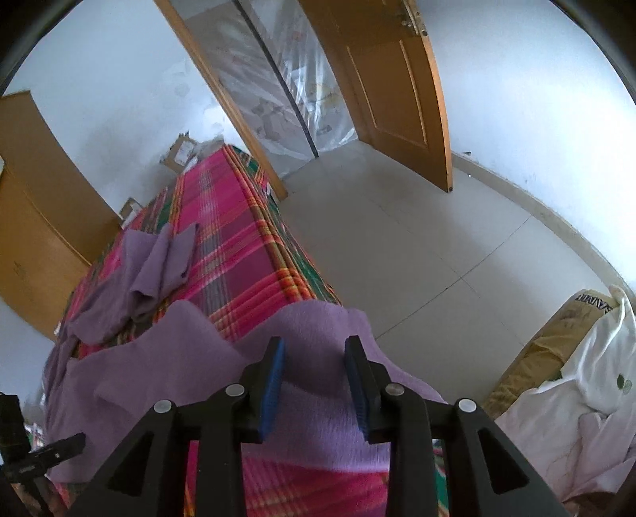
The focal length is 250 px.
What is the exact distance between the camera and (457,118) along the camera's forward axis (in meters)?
0.932

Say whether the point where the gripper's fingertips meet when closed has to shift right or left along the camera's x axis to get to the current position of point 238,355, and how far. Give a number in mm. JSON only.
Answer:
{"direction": "left", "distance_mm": 45}

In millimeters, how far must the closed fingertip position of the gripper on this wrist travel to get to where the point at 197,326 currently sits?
87

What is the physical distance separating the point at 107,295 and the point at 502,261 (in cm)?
120.2

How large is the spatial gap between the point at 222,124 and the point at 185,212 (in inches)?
46.86

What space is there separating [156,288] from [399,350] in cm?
76.0

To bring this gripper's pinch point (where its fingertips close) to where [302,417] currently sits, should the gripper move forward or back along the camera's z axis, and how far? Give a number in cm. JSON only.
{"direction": "back", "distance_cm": 3.1}

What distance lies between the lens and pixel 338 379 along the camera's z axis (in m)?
0.108

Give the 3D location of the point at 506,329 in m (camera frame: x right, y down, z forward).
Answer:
(0.661, 0.171, 0.645)

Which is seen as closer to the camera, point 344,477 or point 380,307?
point 344,477

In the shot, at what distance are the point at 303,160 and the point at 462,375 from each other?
5.930 ft

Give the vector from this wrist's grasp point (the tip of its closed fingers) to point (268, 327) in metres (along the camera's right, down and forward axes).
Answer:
(-0.027, -0.010, 0.003)

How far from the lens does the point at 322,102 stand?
4.983ft

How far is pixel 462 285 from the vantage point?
80.7 centimetres

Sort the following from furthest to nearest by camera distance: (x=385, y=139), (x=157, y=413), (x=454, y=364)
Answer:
(x=385, y=139) > (x=454, y=364) > (x=157, y=413)

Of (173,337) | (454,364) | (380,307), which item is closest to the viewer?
(173,337)

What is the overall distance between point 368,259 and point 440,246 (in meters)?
0.325

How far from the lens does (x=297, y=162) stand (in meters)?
1.786

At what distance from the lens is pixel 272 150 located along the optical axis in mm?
1649

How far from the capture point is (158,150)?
1.076m

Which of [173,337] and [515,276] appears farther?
[515,276]

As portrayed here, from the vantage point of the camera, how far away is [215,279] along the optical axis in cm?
19.7

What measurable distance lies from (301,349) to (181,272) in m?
0.168

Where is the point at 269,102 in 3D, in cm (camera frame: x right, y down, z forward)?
(-33.3, -126.4, 138.9)

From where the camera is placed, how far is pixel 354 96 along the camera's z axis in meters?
1.338

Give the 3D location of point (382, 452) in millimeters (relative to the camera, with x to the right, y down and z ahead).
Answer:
(29, 76, 85)

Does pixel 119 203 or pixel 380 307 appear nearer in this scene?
pixel 380 307
